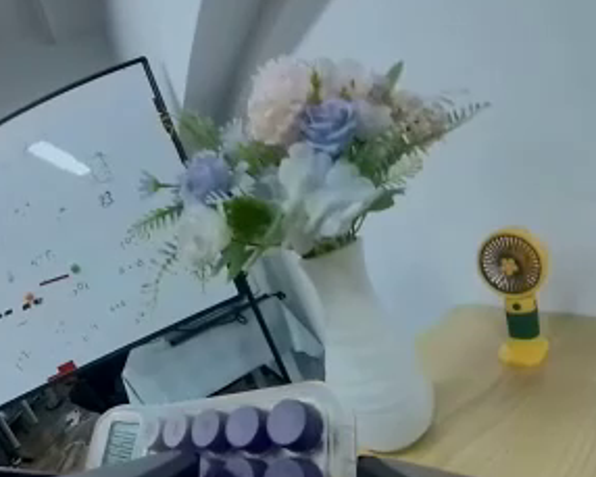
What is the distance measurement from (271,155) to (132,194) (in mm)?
834

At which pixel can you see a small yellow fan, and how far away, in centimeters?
[515, 296], 30.2 centimeters

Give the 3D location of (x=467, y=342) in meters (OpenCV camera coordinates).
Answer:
(0.230, 0.132, 0.378)

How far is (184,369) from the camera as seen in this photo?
0.912 metres

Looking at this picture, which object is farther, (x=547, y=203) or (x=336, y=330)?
(x=547, y=203)

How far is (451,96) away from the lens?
40.2 centimetres

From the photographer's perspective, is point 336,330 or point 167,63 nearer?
point 336,330

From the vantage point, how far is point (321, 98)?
0.215 metres

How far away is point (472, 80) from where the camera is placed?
0.365 meters

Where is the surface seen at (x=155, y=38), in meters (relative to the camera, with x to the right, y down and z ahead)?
(-0.464, -0.695, 0.951)

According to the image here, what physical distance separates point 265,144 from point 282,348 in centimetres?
92.0

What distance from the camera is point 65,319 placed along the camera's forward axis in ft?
2.605

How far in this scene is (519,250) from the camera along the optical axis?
28.6 centimetres

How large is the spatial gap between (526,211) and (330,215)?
328 millimetres

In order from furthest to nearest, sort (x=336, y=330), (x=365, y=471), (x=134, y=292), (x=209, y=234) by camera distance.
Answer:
(x=134, y=292) → (x=336, y=330) → (x=209, y=234) → (x=365, y=471)

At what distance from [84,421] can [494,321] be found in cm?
333.1

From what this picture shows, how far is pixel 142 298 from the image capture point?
874 millimetres

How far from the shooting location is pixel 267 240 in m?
0.190
